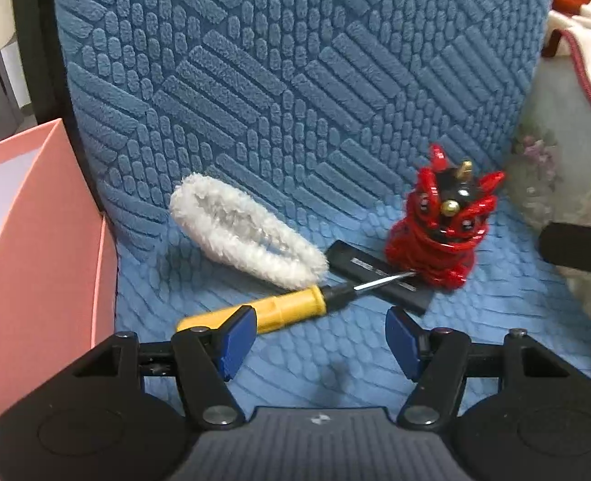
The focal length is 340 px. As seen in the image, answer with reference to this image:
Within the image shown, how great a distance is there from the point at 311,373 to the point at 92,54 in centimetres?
22.8

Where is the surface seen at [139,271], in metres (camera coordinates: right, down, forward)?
(-0.113, 0.022, 0.233)

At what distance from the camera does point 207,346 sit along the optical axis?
4.10 inches

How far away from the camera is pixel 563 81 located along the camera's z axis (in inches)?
8.17

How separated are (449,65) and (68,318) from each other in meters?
0.29

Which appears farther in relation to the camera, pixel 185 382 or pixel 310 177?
pixel 310 177

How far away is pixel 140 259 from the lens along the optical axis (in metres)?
0.24

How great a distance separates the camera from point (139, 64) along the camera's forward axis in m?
0.17

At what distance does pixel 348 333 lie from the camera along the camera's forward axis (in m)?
0.21

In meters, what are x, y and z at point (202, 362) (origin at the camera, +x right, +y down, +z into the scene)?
(-0.024, 0.031, 0.084)

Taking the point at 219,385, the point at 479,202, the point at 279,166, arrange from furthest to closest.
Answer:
the point at 279,166, the point at 479,202, the point at 219,385

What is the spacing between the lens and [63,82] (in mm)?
163

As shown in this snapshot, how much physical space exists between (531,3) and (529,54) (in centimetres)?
4.6

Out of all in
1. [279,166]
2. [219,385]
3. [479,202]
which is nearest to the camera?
[219,385]

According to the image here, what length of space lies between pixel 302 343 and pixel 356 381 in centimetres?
4.1

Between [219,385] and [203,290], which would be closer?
[219,385]

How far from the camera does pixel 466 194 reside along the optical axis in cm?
18.7

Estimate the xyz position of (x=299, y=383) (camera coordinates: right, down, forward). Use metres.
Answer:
(0.001, 0.083, 0.191)

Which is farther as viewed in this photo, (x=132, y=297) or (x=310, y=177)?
(x=310, y=177)

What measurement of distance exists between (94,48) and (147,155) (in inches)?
3.19

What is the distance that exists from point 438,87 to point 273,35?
0.410ft

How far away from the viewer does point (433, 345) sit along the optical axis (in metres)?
0.10

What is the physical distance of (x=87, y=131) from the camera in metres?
0.18
